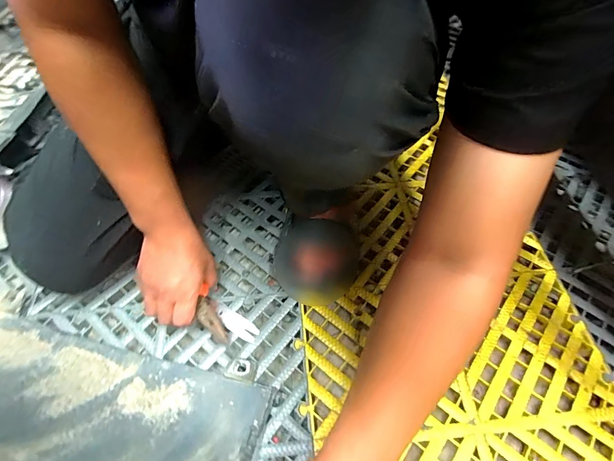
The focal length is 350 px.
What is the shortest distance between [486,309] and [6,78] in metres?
1.002

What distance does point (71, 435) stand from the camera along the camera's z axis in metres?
0.362

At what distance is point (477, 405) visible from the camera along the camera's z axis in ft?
1.455

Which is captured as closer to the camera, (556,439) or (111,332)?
(556,439)

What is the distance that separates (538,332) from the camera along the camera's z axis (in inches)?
20.31

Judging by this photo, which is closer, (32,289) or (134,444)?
(134,444)

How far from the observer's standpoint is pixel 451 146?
287 mm

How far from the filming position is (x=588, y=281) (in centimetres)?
56.4

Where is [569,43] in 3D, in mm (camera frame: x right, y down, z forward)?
(164, -117, 220)

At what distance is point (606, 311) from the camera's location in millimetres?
524

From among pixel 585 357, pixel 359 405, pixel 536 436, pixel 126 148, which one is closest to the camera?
pixel 359 405

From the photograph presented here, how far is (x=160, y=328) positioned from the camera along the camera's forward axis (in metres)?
0.500

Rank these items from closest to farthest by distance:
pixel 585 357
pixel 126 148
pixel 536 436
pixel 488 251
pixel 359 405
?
pixel 488 251, pixel 359 405, pixel 126 148, pixel 536 436, pixel 585 357

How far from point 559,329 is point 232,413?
0.462m

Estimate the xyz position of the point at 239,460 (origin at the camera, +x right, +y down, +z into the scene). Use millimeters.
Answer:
(-74, 252, 386)

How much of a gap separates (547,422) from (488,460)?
97 mm

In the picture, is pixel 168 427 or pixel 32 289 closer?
pixel 168 427

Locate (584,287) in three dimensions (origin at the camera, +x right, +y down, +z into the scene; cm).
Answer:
(43.2, 9.0, 54.9)

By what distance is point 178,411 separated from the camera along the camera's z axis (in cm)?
42.7

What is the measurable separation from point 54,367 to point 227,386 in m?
0.224

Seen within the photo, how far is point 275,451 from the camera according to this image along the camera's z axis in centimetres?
41.4

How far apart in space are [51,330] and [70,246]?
0.462 feet

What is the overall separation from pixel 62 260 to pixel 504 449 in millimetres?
584
